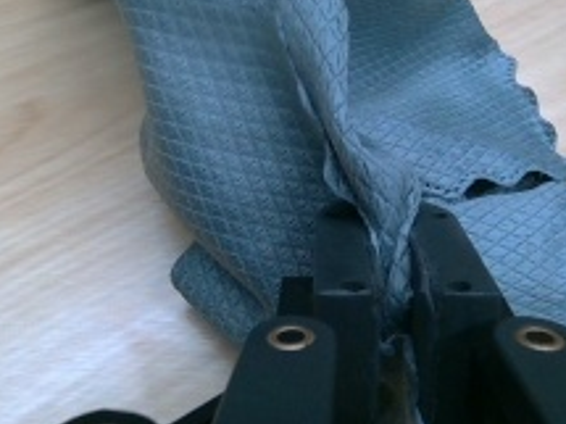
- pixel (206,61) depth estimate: 10.3cm
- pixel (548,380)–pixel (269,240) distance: 5.4cm
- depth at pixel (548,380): 6.1cm
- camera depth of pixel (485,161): 14.0cm
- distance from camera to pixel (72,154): 15.0cm
